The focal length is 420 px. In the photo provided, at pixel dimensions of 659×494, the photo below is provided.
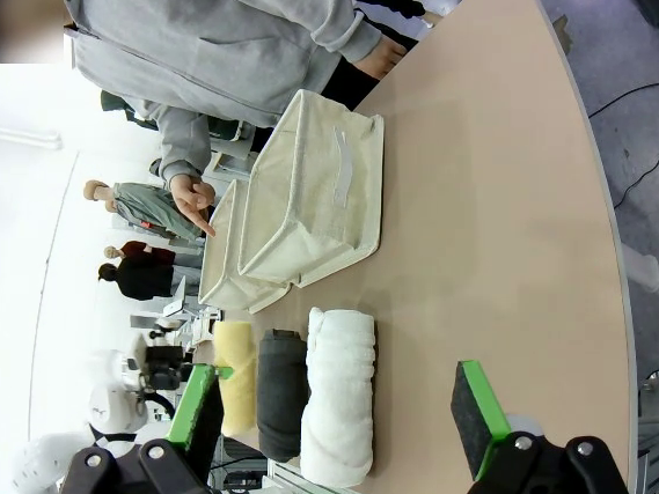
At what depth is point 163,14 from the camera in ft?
1.81

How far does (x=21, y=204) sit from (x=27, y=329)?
156.0cm

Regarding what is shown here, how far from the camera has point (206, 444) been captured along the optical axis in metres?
0.11

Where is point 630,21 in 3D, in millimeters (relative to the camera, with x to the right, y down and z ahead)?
(1018, -794, 1016)

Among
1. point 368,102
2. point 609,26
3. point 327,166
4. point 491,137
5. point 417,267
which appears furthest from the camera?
point 609,26

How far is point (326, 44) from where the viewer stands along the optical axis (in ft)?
1.96

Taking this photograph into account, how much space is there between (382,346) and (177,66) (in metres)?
0.57

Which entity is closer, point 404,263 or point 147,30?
point 404,263

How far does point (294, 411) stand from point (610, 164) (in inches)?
45.54

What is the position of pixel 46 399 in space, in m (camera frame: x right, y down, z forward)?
(-3.199, 1.667, 3.732)

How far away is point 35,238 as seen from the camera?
4229 millimetres

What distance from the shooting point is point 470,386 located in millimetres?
113

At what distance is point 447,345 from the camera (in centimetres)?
39.8

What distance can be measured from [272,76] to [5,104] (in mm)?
5107

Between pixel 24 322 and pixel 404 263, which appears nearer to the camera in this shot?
pixel 404 263

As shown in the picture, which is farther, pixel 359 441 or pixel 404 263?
pixel 404 263

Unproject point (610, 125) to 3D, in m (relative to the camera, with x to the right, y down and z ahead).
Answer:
(0.895, -0.402, 1.093)

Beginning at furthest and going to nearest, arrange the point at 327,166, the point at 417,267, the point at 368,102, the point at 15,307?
the point at 15,307
the point at 368,102
the point at 327,166
the point at 417,267

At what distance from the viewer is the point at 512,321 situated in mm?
332

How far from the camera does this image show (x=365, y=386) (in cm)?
47.4

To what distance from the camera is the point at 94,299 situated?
4408 mm

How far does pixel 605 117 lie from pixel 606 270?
1.19 metres

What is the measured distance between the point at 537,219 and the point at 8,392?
5.20m
